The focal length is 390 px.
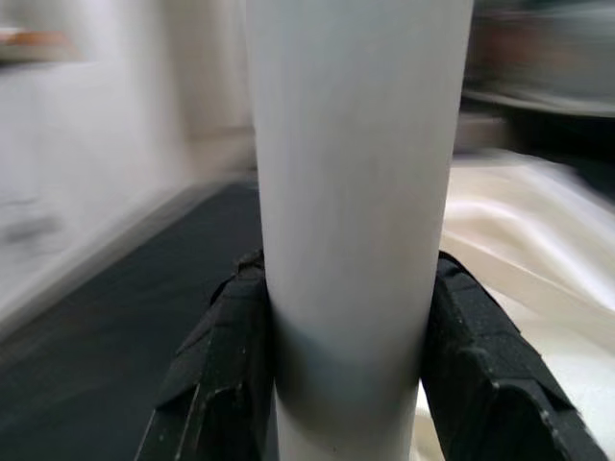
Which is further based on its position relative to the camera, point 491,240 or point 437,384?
point 491,240

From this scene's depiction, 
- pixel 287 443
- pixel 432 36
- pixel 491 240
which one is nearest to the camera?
pixel 432 36

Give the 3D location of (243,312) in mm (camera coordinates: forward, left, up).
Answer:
(72, 12, -16)

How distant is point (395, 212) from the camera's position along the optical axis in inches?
2.43

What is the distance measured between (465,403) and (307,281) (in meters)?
0.03

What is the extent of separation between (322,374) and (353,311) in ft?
0.05

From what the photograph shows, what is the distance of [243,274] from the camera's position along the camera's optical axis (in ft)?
0.28

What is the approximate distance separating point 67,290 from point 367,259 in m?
0.39

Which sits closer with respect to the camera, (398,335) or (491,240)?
(398,335)

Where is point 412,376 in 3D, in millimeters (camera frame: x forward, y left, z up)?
(79, -21, -30)

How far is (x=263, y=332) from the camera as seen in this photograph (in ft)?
0.24

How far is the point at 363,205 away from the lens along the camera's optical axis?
60mm

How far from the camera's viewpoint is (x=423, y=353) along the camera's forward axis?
0.261ft

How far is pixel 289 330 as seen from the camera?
7.2 centimetres

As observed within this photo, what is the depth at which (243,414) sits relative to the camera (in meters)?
0.06

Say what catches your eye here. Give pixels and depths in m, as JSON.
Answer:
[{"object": "leg", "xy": [356, 192], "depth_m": 0.060}]

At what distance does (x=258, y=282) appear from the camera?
3.18 inches

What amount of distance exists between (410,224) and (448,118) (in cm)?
1.8
